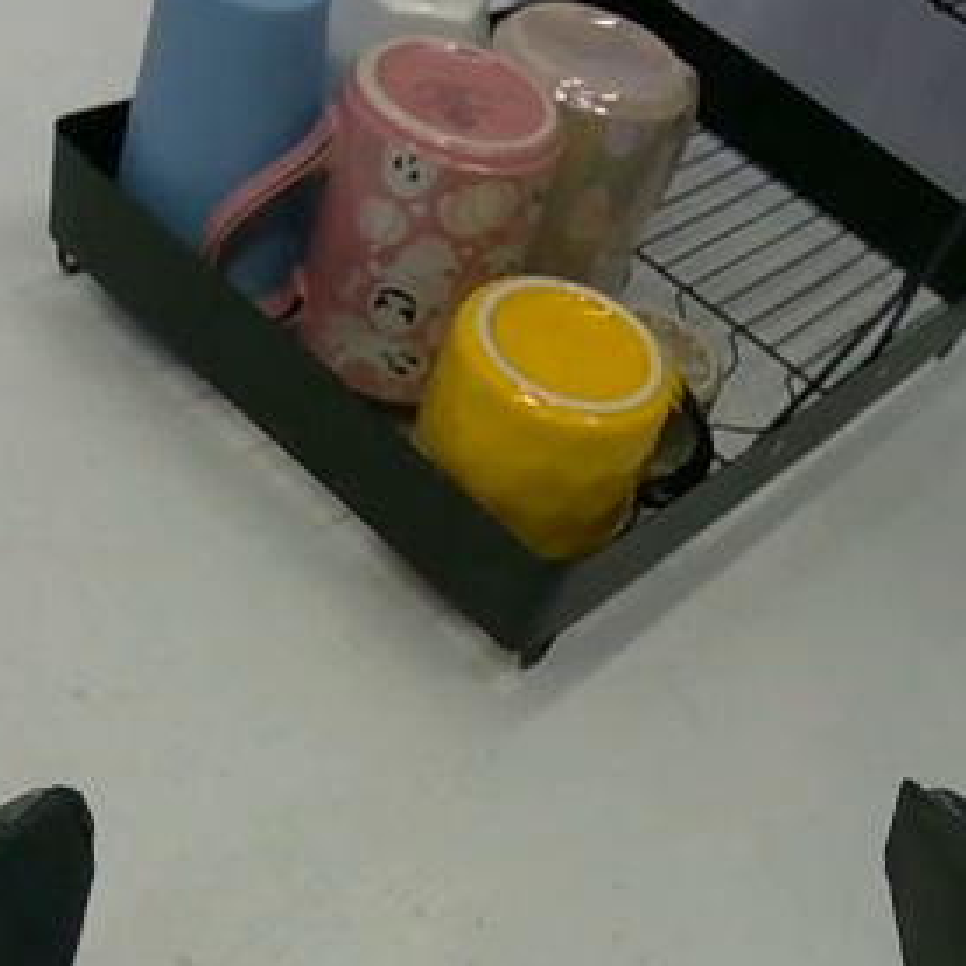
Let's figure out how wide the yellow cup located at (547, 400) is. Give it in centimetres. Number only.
8.1
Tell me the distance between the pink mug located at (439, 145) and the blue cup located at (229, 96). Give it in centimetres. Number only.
8.6
